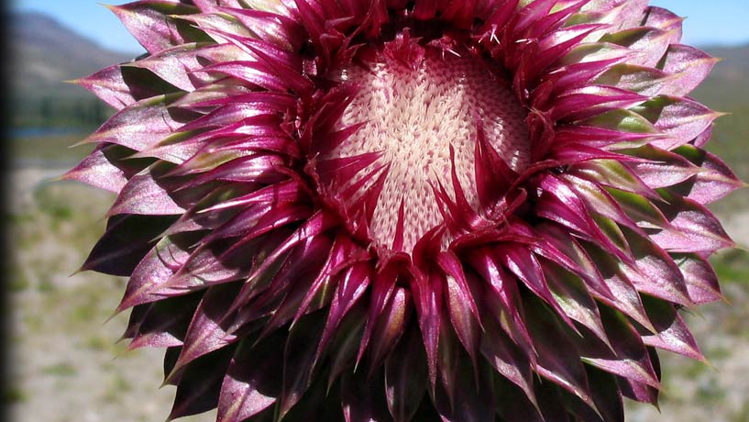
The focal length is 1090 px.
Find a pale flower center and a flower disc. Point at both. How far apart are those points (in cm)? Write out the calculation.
Pale flower center: pixel (427, 129), depth ≈ 11.4 cm
Flower disc: pixel (406, 180), depth ≈ 11.1 cm
Gap in the image plane ≈ 0.6 cm
Depth gap = 11.4 − 11.1 = 0.3 cm
Straight-line distance = √(gap in the image plane² + depth gap²) = √(0.6² + 0.3²) = 0.7 cm
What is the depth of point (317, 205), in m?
0.108
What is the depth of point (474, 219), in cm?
11.1
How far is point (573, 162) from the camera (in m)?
0.110
